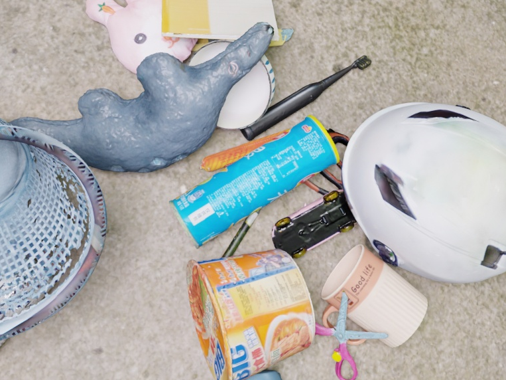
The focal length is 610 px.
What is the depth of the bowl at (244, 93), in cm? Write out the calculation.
Opposite edges: (214, 40), (253, 123)
Physical size ~ 11.9 cm
Size in the image = sqrt((253 - 214)**2 + (123 - 40)**2) = 92 px
Depth = focal length * physical size / size in the image = 610 * 11.9 / 92 = 78.9 cm
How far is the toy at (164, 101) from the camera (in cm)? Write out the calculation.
Opposite edges: (40, 132), (270, 24)
Physical size ~ 31.0 cm
Size in the image = sqrt((270 - 40)**2 + (132 - 24)**2) = 254 px
Depth = focal length * physical size / size in the image = 610 * 31.0 / 254 = 74.4 cm
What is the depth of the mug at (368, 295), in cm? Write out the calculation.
Opposite edges: (330, 273), (410, 337)
Physical size ~ 12.9 cm
Size in the image = sqrt((410 - 330)**2 + (337 - 273)**2) = 102 px
Depth = focal length * physical size / size in the image = 610 * 12.9 / 102 = 77.1 cm
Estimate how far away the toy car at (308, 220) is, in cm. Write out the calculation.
Opposite edges: (274, 246), (348, 206)
Physical size ~ 11.0 cm
Size in the image = sqrt((348 - 274)**2 + (246 - 206)**2) = 84 px
Depth = focal length * physical size / size in the image = 610 * 11.0 / 84 = 79.9 cm
